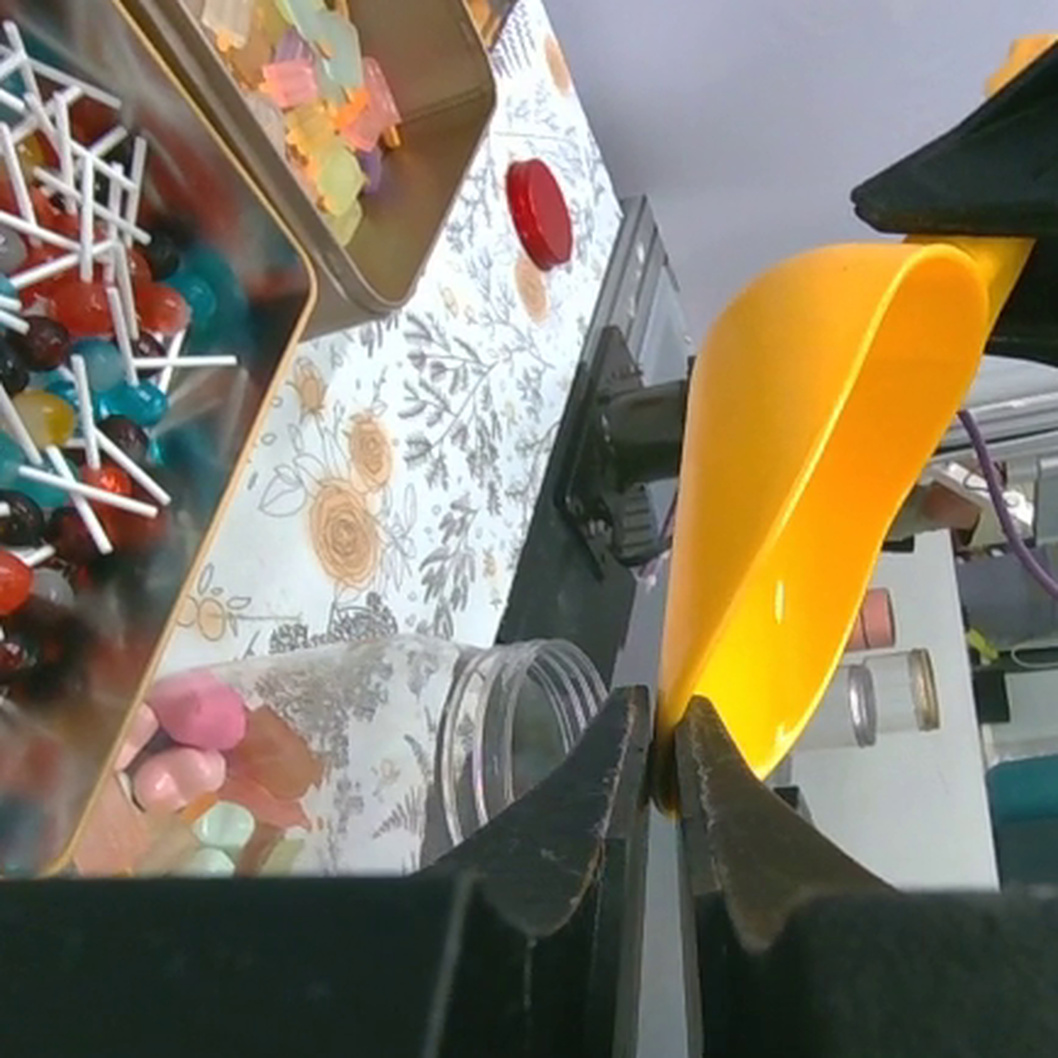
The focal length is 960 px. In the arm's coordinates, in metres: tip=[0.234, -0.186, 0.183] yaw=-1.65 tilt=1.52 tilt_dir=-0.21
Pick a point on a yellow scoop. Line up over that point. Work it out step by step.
Yellow scoop: at (830, 376)
Going straight down, the gripper lands at: (31, 803)
Offset right in the image: about -0.017 m (measured parallel to the ground, though from here the point appears right of the landing spot)
Offset up in the image: about 0.043 m
Image right, in the arm's axes = (cos(yaw), sin(yaw)) = (cos(-1.65), sin(-1.65)) = (-0.079, -0.997)
Image up, in the arm's axes = (-sin(yaw), cos(yaw)) = (0.997, -0.079)
Move = offset right * image right + offset up * image up = -0.017 * (-0.079, -0.997) + 0.043 * (0.997, -0.079) = (0.044, 0.014) m
New position = tip + move = (0.234, -0.186) + (0.044, 0.014) = (0.278, -0.172) m
Length of the move = sqrt(0.044^2 + 0.014^2) = 0.046 m
Lined up to begin with (within 0.02 m)? 0.046 >= 0.02, so no
